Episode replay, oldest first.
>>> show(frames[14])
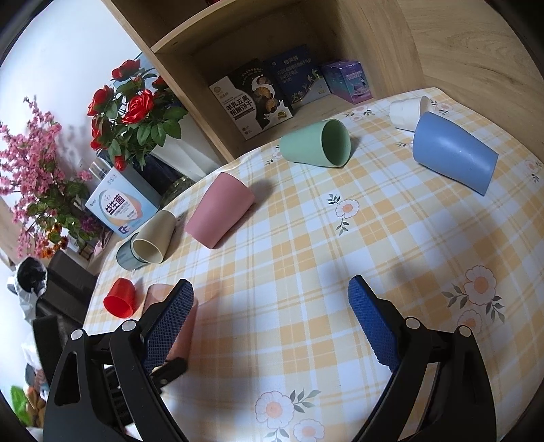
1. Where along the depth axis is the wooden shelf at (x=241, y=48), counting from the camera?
Approximately 53.3 centimeters.
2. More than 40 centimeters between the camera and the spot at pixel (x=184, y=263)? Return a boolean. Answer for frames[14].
False
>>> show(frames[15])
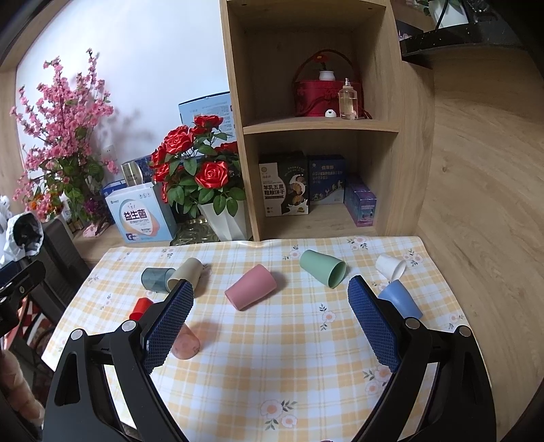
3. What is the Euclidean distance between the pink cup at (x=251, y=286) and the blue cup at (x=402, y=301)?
Approximately 33.1 centimeters.
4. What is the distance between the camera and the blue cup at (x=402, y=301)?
Approximately 35.2 centimeters.
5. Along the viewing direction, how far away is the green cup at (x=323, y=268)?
Approximately 47.1 centimeters.
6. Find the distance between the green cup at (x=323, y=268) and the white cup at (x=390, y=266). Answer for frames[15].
Approximately 17.7 centimeters.
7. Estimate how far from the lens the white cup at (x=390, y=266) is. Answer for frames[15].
Approximately 45.2 centimeters.
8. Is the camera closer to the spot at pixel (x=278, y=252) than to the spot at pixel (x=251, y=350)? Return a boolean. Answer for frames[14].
False
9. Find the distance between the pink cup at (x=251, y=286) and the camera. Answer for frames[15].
Approximately 45.2 centimeters.
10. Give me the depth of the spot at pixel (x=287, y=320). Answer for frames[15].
Approximately 42.9 centimeters.
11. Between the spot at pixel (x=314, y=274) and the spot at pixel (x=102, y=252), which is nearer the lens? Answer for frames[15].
The spot at pixel (x=314, y=274).
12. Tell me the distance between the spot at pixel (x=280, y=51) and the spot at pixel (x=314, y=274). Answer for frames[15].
Approximately 80.0 centimeters.
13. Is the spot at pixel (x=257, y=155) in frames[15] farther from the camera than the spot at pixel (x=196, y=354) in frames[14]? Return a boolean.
True
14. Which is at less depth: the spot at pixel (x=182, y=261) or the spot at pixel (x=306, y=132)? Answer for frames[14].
The spot at pixel (x=306, y=132).
